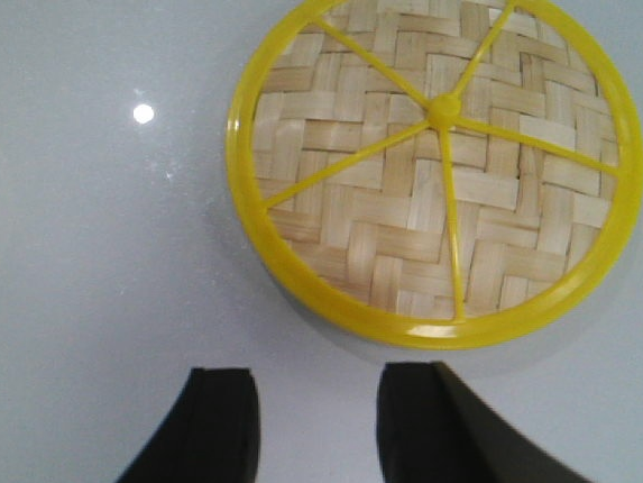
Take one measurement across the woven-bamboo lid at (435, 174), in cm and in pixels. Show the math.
Real size ≈ 21.3 cm
Opposite edges: (230, 174), (642, 174)
Apparent size = 642 − 230 = 412 px
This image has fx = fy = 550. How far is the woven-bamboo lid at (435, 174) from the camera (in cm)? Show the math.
Distance from the camera = focal length × real size ÷ apparent size = 550 × 21.3 ÷ 412 = 28.4 cm
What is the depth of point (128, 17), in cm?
33.5
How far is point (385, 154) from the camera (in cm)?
27.3
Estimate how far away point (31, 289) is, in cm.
29.3
